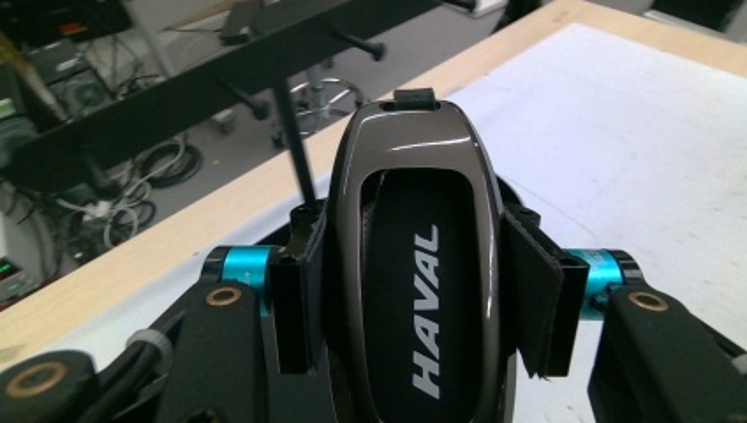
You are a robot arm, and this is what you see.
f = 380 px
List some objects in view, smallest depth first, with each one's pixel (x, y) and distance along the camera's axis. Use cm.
black cable: [106, 406], 5.7 cm
black metal rack: [295, 36], 19.5 cm
white paper sheet: [615, 141], 39.6 cm
electronic device: [14, 282], 104.7 cm
electronic device: [23, 115], 108.2 cm
electronic device: [71, 78], 123.8 cm
black cable: [145, 210], 128.6 cm
black cable: [141, 192], 134.1 cm
black cable: [191, 161], 142.2 cm
office chair base: [319, 101], 147.8 cm
black cable: [131, 85], 172.1 cm
black cable: [101, 23], 213.2 cm

